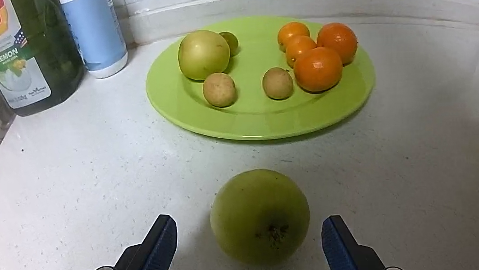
I need to know whether the green apple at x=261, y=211 is too wide for fingers that open to 10 centimetres. Is it? No.
Using the green apple as the baseline, is the green plate at x=253, y=116 farther from the camera or closer to it? farther
is the green plate at x=253, y=116 down or up from the green apple in the frame up
